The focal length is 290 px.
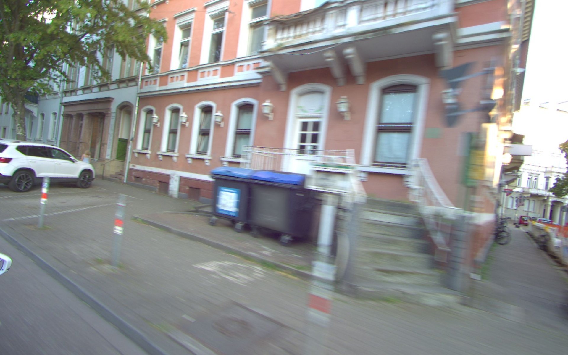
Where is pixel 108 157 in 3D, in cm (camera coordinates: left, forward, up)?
(1043, 1721, 158)

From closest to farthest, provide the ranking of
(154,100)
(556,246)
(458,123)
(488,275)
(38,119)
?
(458,123)
(488,275)
(556,246)
(154,100)
(38,119)

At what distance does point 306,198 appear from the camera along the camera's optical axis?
5.93m

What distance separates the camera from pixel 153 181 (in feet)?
46.7

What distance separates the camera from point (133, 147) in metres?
15.8

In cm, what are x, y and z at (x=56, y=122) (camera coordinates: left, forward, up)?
(1747, 2228, 460)

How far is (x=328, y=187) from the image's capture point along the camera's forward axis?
4498 mm

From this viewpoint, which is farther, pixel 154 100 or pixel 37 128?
pixel 37 128

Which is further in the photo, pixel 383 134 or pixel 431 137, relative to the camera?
pixel 383 134

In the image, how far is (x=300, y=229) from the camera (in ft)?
19.6

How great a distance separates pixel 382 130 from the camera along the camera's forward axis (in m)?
7.57

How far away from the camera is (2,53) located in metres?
10.7

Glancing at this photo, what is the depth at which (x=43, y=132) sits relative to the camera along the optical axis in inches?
937

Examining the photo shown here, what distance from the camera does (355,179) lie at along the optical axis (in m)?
4.43

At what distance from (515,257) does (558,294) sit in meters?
4.88

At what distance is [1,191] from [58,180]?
176 cm

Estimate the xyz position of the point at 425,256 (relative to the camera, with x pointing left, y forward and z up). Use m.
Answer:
(-2.25, 4.68, -1.09)

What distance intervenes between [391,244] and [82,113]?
21727mm

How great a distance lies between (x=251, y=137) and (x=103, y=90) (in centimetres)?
1287

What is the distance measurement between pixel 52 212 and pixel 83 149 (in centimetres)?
1482

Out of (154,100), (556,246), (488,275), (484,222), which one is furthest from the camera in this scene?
(154,100)

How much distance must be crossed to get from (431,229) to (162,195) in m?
11.2

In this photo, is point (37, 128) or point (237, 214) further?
point (37, 128)
